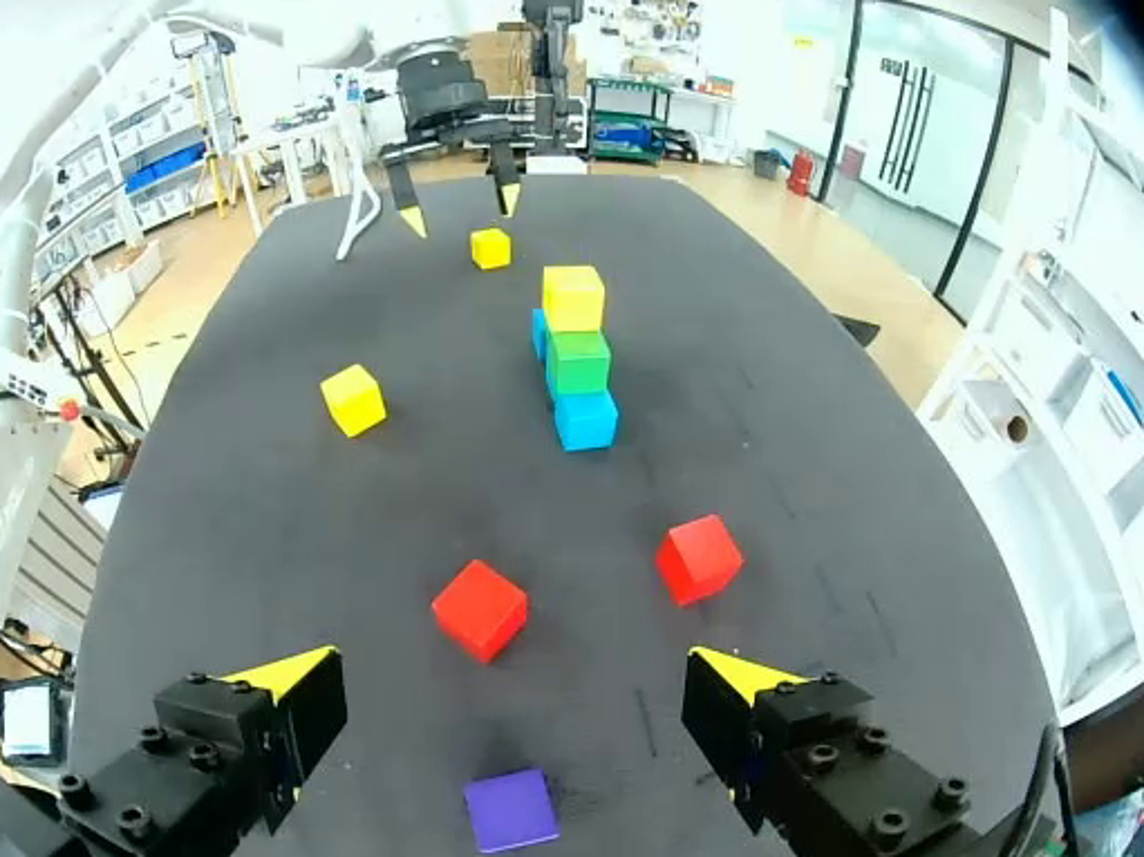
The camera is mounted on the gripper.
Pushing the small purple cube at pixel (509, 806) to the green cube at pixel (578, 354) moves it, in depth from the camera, farther
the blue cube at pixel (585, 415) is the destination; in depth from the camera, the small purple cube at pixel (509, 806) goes farther
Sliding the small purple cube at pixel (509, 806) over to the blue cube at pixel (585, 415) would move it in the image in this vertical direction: up.
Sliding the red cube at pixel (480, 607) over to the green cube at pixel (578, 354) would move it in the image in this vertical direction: up.
